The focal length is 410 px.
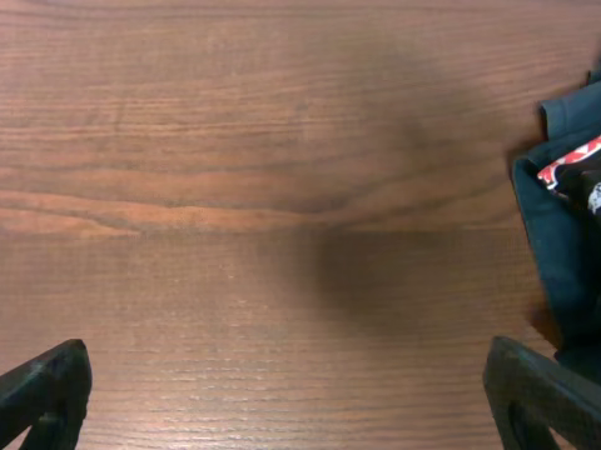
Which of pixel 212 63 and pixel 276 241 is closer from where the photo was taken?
pixel 276 241

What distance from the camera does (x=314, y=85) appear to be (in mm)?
316

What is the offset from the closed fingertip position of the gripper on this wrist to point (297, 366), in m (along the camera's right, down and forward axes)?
(0.002, 0.051, 0.149)

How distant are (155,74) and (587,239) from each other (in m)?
0.329

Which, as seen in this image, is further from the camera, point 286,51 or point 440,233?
point 286,51

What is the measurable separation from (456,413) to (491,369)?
6.44 inches

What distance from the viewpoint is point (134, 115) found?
0.309 m

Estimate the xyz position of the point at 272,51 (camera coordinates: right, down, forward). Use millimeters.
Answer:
(-23, -141, 329)

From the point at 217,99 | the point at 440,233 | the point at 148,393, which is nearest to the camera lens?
the point at 148,393

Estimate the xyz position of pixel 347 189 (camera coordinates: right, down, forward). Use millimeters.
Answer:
(32, -25, 285)

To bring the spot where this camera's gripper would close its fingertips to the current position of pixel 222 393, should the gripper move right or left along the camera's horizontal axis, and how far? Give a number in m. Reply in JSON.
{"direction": "left", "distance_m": 0.043}

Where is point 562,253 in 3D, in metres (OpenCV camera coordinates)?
(0.164, 0.018, 0.259)

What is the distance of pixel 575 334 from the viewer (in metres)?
0.226

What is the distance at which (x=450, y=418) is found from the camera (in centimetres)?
23.4

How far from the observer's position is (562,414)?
2.83 inches

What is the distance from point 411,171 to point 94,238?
0.225 m

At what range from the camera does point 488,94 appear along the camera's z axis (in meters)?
0.311

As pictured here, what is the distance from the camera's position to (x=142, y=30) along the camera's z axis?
34.0 centimetres

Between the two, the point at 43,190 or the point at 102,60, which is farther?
the point at 102,60

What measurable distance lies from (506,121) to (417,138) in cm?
6.7

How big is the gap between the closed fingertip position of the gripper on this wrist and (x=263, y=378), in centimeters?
15.9

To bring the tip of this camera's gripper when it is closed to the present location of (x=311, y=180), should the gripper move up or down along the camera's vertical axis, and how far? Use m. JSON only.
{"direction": "up", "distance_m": 0.066}

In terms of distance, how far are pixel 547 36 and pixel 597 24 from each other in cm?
4.3

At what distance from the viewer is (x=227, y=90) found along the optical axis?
316 millimetres

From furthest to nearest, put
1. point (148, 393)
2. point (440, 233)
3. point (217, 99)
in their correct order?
point (217, 99) > point (440, 233) > point (148, 393)

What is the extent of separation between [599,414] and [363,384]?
18.8cm

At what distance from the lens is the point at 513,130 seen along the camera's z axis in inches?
11.78
